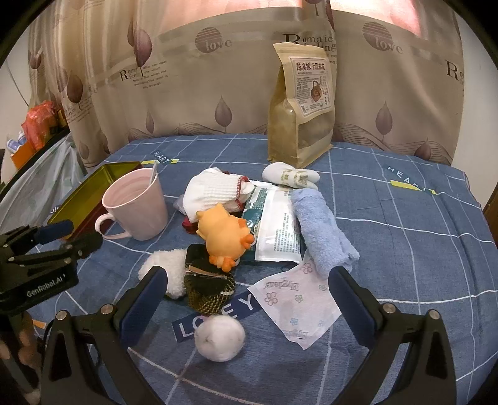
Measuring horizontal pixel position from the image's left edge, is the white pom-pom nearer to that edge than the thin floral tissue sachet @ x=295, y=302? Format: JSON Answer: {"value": "yes"}
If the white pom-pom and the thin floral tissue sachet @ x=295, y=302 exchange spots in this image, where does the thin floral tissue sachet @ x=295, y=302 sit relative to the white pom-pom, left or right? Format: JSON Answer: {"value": "left"}
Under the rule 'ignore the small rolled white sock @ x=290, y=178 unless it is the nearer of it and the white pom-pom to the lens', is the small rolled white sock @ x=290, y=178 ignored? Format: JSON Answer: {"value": "yes"}
